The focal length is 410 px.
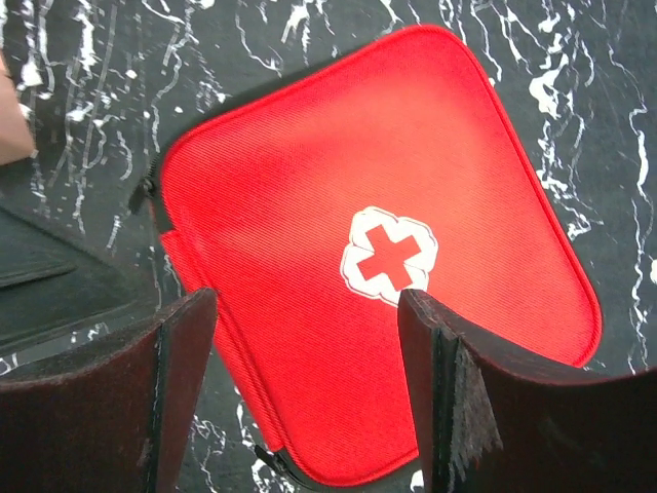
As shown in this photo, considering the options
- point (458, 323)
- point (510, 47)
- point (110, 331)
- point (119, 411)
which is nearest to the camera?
point (119, 411)

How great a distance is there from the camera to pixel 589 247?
365 millimetres

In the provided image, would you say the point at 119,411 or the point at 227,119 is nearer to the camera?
the point at 119,411

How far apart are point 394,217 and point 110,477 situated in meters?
0.203

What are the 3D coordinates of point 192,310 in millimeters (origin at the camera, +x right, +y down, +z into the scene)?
(-41, 18, 121)

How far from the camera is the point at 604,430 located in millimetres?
46

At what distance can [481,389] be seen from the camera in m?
0.072

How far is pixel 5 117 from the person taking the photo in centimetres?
30.9

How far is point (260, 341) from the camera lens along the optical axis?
25.5 centimetres

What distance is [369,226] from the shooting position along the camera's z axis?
9.87 inches

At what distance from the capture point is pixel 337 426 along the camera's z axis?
254 mm

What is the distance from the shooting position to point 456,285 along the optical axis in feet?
0.819

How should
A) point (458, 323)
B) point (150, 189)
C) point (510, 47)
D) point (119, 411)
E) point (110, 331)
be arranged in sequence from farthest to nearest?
point (510, 47) > point (110, 331) > point (150, 189) > point (458, 323) > point (119, 411)

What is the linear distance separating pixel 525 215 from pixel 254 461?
290 mm

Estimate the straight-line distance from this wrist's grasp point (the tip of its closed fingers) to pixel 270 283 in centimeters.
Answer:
10.8

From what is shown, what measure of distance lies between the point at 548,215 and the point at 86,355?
0.262m

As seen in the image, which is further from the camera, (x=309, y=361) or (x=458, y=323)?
(x=309, y=361)

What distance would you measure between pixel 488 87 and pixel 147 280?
0.966ft

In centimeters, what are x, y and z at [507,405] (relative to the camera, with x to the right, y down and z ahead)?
(2.8, 2.4, 6.2)

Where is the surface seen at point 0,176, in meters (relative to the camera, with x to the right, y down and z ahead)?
(-0.269, -0.061, 0.327)

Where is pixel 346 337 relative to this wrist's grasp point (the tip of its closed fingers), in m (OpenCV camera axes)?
(0.019, 0.037, 0.102)

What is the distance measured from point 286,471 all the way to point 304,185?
18.2cm

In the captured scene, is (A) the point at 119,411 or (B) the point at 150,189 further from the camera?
(B) the point at 150,189

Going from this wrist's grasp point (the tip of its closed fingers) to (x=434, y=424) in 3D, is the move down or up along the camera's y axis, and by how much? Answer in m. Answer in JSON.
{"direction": "down", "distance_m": 0.028}

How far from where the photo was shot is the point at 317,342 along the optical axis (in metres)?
0.252

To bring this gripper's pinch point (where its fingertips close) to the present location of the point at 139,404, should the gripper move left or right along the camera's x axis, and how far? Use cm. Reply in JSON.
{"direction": "left", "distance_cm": 3.3}

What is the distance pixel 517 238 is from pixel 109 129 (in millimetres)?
326
